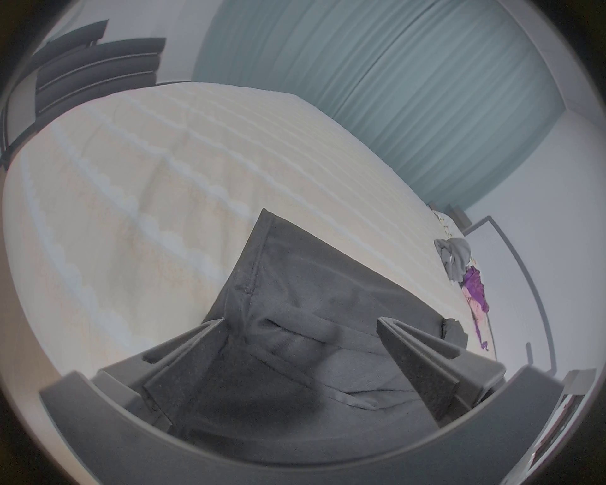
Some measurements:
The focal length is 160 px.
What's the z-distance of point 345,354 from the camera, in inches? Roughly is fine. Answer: It's 5 inches away.
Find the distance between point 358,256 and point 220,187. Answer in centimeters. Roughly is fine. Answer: The distance is about 21 centimeters.
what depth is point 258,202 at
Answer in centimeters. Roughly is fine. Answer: Somewhere near 19 centimeters.
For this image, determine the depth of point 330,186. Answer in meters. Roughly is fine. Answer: Around 0.31 meters.
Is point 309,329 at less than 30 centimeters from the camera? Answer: Yes.
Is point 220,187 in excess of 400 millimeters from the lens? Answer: No.
